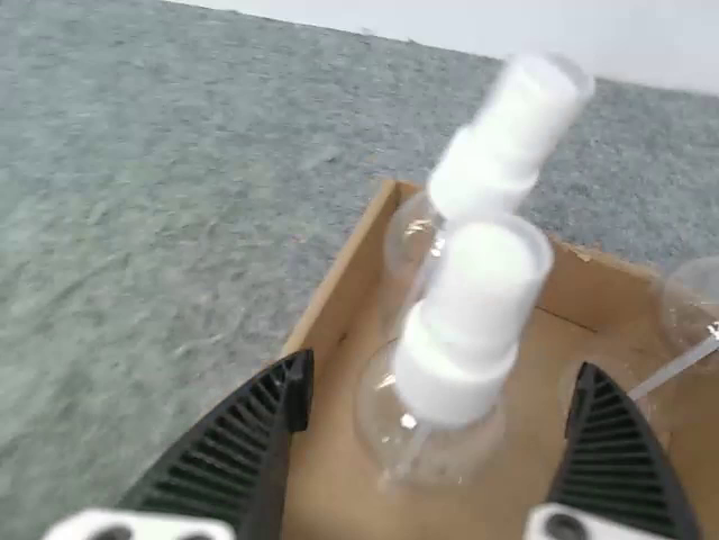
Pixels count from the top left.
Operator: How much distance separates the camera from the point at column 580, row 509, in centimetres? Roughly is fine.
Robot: 8 cm or so.
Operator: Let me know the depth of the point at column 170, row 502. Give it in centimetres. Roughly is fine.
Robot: It's about 8 cm away.
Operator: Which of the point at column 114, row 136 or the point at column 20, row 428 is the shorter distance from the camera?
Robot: The point at column 20, row 428.
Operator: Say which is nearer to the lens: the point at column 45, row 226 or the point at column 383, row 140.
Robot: The point at column 45, row 226 is in front.
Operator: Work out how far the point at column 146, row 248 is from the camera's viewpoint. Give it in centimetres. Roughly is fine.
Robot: That's 32 cm.
